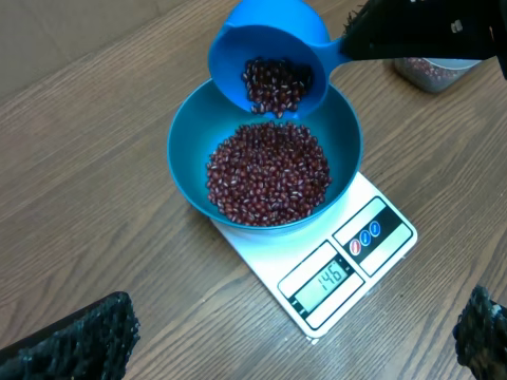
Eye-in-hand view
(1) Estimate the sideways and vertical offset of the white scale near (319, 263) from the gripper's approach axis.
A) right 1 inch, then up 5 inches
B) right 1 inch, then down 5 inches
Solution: B)
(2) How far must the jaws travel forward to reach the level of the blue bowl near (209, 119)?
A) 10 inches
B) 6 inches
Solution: A)
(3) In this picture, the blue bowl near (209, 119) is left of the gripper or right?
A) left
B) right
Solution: A)
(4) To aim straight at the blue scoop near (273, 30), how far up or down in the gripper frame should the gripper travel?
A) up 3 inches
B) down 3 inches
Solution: A)
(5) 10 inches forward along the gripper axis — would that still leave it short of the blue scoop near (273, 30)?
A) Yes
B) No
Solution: B)
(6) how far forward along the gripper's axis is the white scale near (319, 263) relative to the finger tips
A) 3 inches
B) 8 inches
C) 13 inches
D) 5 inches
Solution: B)
